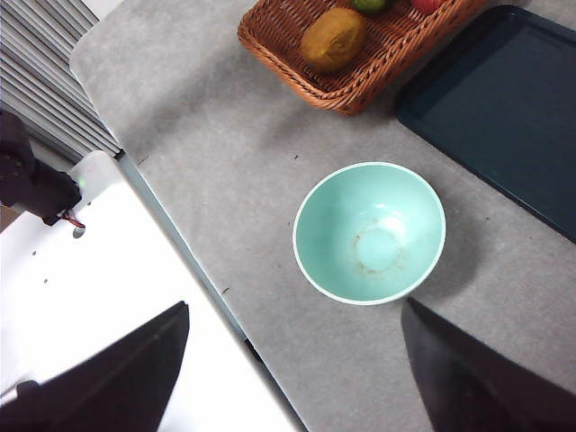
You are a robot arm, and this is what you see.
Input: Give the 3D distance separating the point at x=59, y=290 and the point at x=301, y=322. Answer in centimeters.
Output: ~30.6 centimeters
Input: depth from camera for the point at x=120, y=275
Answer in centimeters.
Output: It's about 45.6 centimeters away.
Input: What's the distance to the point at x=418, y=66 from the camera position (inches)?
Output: The depth is 16.9 inches.
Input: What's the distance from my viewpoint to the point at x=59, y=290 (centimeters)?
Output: About 48.0 centimeters.
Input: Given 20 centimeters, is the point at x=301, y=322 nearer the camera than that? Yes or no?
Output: no
